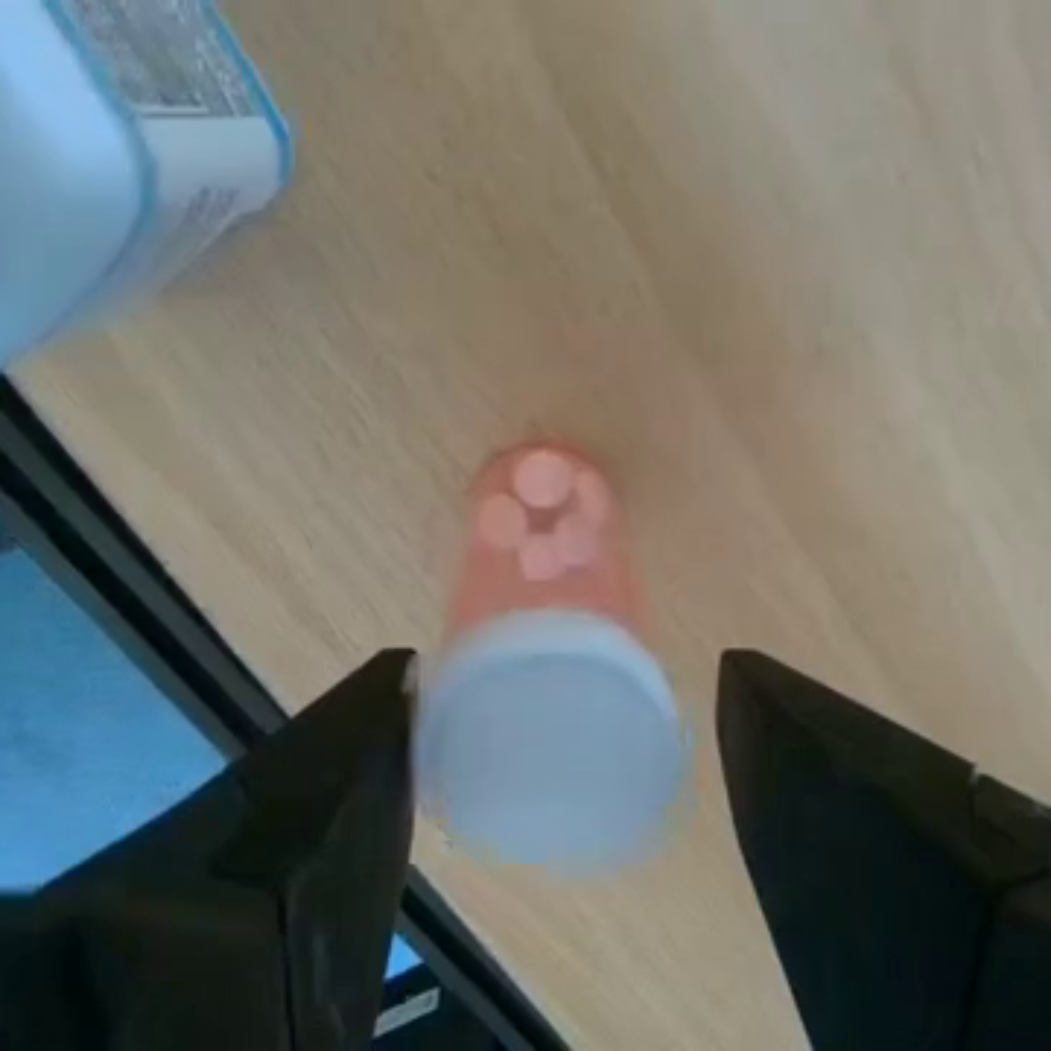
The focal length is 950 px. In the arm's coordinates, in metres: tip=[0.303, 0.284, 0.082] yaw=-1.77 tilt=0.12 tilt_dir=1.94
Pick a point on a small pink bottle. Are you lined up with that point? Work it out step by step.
Small pink bottle: at (547, 658)
Spot straight below the gripper: (591, 686)
Gap right in the picture ≈ -0.004 m
Gap up in the picture ≈ 0.015 m
Picture right, in the arm's axes = (cos(yaw), sin(yaw)) = (cos(-1.77), sin(-1.77)) = (-0.198, -0.980)
Picture up, in the arm's axes = (-sin(yaw), cos(yaw)) = (0.980, -0.198)
Move = gap right × picture right + gap up × picture up = -0.004 × (-0.198, -0.980) + 0.015 × (0.980, -0.198) = (0.015, 0.001) m
New position = tip + move = (0.303, 0.284) + (0.015, 0.001) = (0.318, 0.285) m
Distance to move = √(0.015² + 0.001²) = 0.015 m
Lined up (within 0.02 m)? 0.015 < 0.02, so yes
